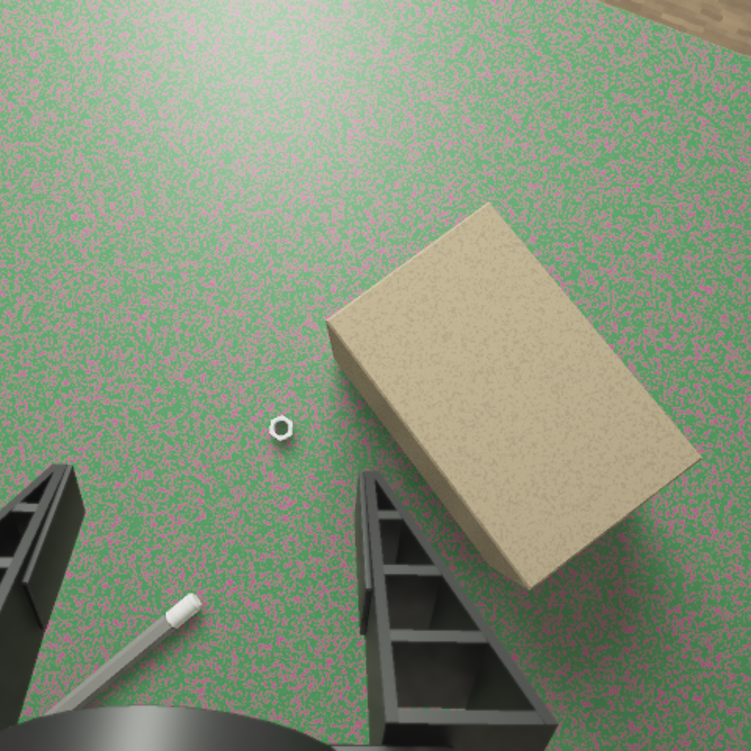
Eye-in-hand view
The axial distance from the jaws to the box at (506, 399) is 71 millimetres.
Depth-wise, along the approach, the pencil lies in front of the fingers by 48 millimetres.
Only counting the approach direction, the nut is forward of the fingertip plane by 117 millimetres.
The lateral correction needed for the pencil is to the left.
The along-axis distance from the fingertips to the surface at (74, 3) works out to 283 millimetres.
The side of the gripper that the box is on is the right.
